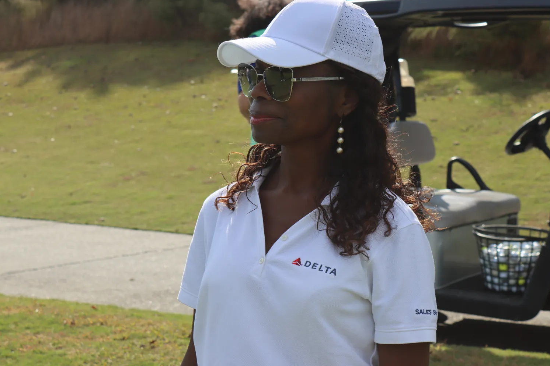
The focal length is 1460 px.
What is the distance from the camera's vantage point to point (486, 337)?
32.7 ft

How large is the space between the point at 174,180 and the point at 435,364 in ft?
50.7

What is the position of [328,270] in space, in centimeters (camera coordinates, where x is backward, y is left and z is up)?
(-302, -11, -18)

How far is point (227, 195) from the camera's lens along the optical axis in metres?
3.58

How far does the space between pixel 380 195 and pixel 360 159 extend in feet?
0.51

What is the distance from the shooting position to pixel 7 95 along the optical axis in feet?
127

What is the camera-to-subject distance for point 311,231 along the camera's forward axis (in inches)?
125

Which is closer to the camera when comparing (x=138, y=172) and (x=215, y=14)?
(x=138, y=172)

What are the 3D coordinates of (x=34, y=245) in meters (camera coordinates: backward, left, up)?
(-15.08, 2.49, -0.65)

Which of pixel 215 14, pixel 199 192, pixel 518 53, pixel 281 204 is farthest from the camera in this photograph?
pixel 215 14

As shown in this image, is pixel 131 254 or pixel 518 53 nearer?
pixel 131 254

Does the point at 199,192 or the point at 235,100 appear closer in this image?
the point at 199,192

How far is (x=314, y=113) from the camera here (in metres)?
3.33

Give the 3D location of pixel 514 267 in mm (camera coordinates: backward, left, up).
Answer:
(-8780, -1445, -513)

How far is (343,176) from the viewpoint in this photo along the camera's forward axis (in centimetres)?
335

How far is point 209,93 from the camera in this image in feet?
116

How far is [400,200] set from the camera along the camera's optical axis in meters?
3.23

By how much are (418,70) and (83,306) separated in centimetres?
2361

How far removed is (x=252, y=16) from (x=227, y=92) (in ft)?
87.7

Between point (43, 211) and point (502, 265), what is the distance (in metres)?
11.3

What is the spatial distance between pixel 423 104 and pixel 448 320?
60.4 feet

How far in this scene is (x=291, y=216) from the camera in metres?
3.34

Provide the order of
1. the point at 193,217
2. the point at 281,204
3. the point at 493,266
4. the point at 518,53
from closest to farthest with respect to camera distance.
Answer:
the point at 281,204
the point at 493,266
the point at 193,217
the point at 518,53
